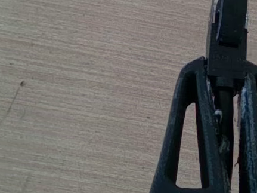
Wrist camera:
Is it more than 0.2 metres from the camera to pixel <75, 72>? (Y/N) Y.
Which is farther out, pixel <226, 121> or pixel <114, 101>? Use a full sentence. Of the two, pixel <226, 121> and pixel <114, 101>, the farther is pixel <114, 101>.
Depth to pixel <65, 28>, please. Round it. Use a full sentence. The camera's distance to pixel <65, 28> comes out to 0.26 metres.
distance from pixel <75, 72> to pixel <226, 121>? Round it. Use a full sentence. distance from pixel <75, 72> to pixel <226, 121> is roughly 0.16 metres
